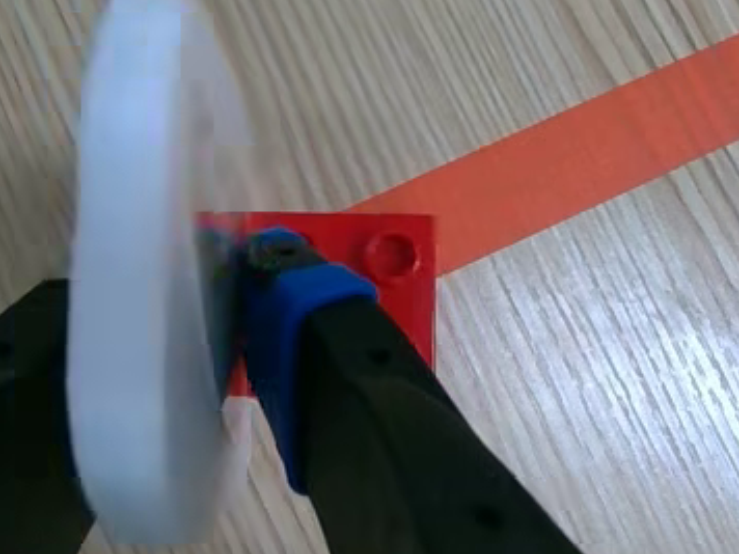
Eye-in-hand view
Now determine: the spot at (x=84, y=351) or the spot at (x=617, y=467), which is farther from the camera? spot at (x=617, y=467)
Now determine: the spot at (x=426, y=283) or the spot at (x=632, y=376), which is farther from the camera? spot at (x=632, y=376)
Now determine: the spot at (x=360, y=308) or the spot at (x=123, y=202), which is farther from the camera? spot at (x=360, y=308)
